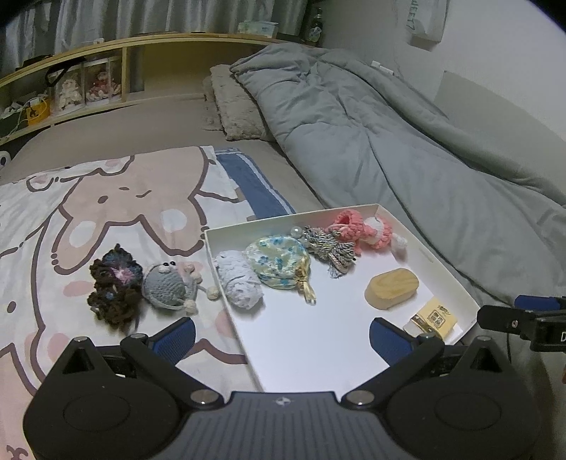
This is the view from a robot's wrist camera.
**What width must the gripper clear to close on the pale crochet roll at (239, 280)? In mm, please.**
40 millimetres.

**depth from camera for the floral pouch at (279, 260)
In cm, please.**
34.0 centimetres.

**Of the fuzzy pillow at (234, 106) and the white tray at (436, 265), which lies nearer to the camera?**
The white tray.

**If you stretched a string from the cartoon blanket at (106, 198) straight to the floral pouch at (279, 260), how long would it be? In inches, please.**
14.0 inches.

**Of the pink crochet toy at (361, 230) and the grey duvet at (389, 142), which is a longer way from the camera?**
The grey duvet.

